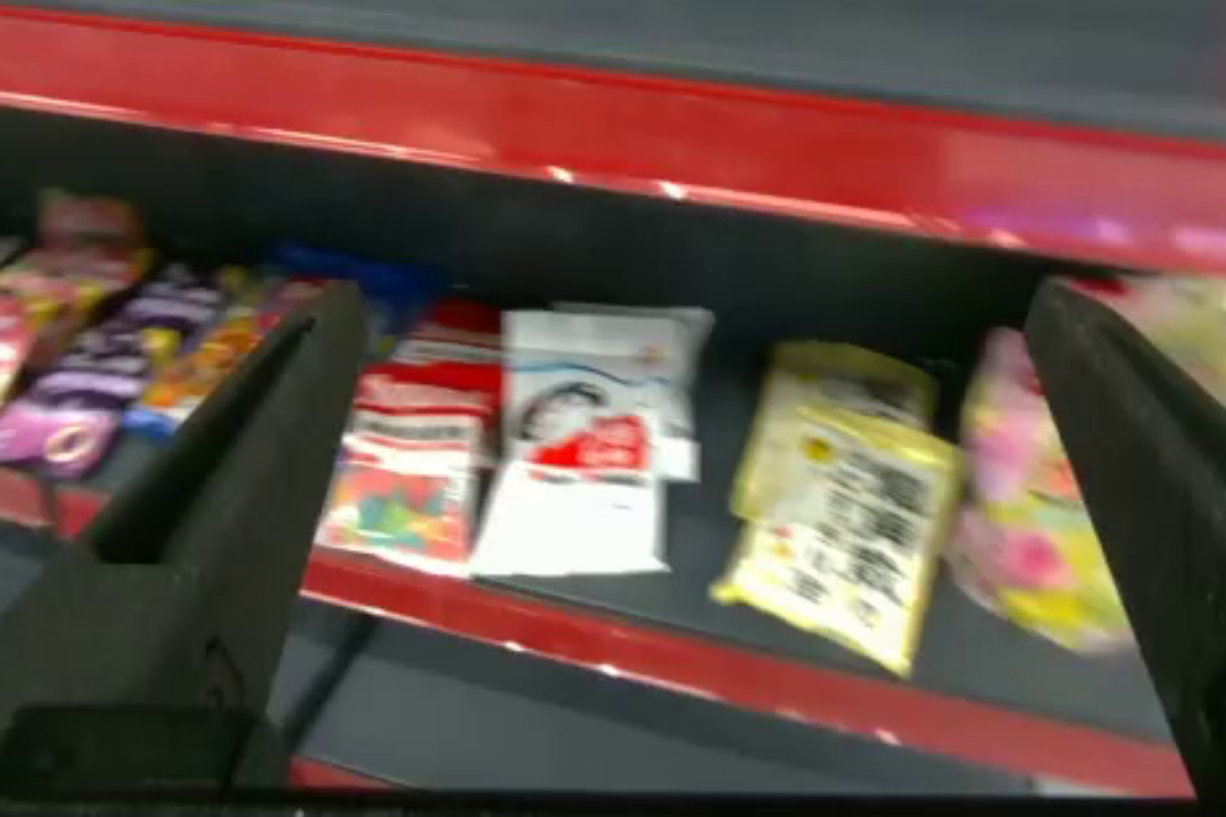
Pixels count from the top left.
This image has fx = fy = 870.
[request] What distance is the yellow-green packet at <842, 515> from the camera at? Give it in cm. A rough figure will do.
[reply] The yellow-green packet at <842, 515> sits about 64 cm away.
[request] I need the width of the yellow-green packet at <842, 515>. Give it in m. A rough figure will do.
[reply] Around 0.12 m, I'd say.
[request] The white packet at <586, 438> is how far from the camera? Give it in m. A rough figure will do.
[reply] It's about 0.67 m away.
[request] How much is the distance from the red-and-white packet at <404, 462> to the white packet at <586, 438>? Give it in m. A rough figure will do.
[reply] Looks like 0.14 m.
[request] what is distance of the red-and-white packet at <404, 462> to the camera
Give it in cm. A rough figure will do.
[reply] Depth: 67 cm.
